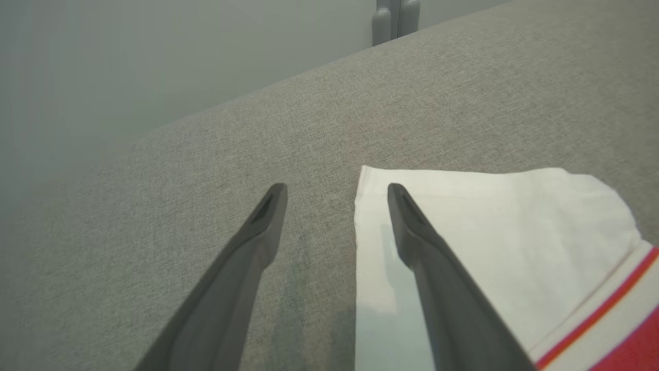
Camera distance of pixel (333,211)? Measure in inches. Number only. 5.9
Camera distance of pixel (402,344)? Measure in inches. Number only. 4.5
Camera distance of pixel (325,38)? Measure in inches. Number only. 19.1
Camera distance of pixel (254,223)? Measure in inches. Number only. 3.3
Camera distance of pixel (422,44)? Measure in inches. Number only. 9.1
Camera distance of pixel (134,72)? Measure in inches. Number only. 16.2
